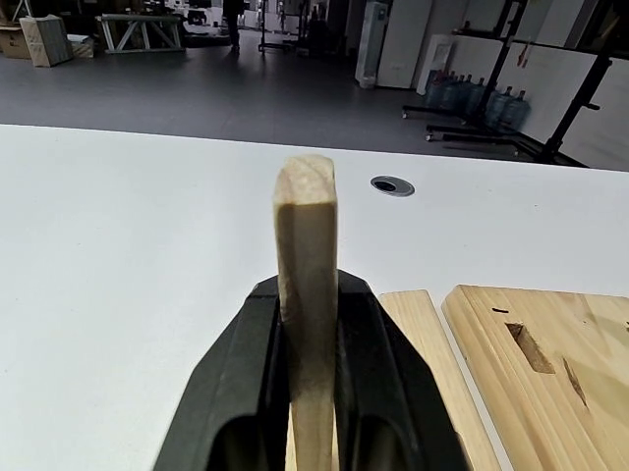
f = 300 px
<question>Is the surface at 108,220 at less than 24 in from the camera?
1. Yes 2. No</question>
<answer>1</answer>
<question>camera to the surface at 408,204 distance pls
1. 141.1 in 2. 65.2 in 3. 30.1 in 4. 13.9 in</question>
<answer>4</answer>
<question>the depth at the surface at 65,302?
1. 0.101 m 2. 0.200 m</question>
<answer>2</answer>
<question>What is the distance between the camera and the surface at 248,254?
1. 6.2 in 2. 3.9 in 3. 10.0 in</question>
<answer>3</answer>
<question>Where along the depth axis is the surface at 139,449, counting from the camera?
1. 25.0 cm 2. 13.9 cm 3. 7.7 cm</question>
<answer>2</answer>
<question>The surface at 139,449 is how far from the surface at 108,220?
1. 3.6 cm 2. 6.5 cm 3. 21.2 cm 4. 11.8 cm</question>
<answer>3</answer>
